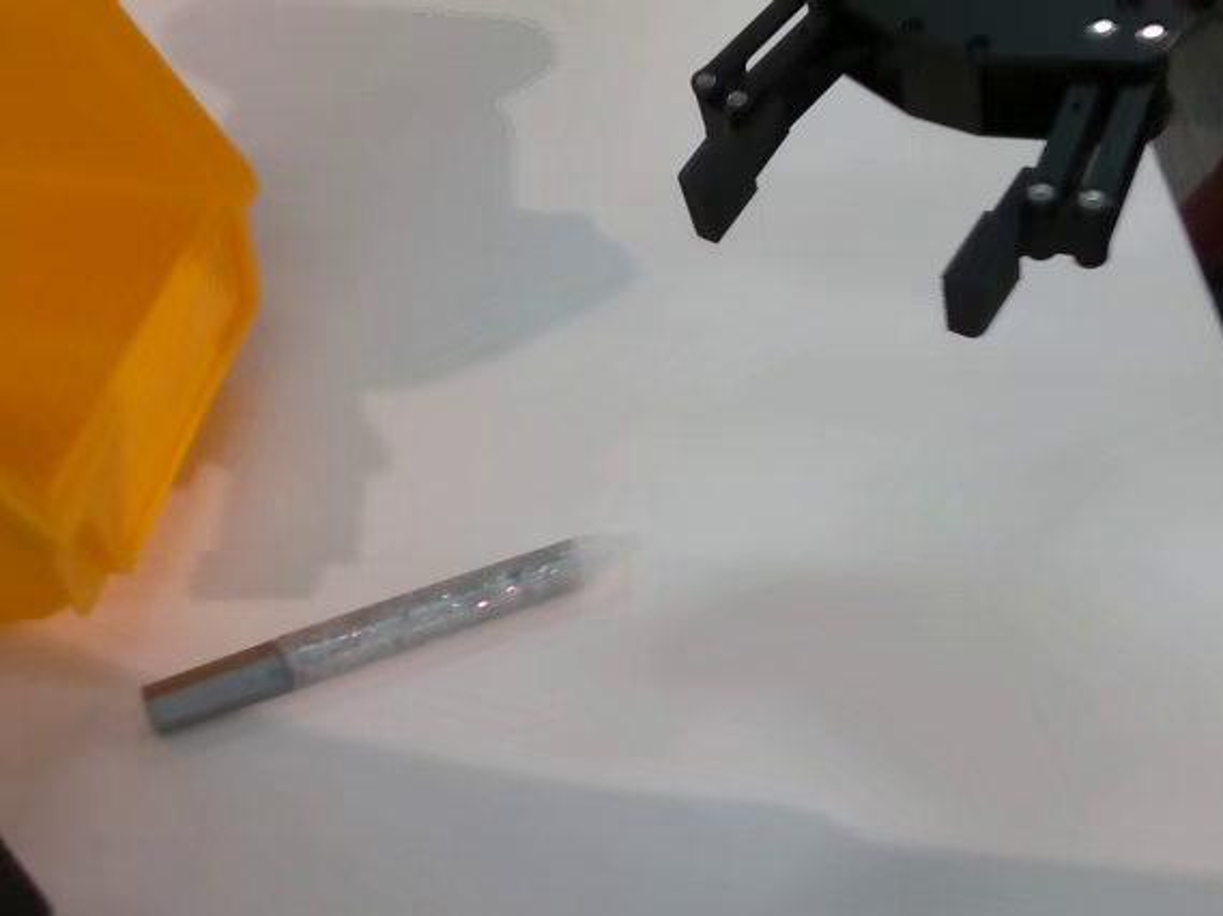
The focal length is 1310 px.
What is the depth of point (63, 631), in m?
0.337
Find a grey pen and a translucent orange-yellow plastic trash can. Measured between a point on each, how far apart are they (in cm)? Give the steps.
Grey pen: pixel (347, 643), depth: about 32.6 cm
Translucent orange-yellow plastic trash can: pixel (125, 259), depth: about 36.8 cm
Offset across the image: about 12.6 cm
Depth offset = 36.8 - 32.6 = 4.2 cm
Distance = sqrt(offset across the image^2 + depth offset^2) = sqrt(12.6^2 + 4.2^2) = 13.3 cm
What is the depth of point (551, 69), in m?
0.522
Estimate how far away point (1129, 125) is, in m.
0.259
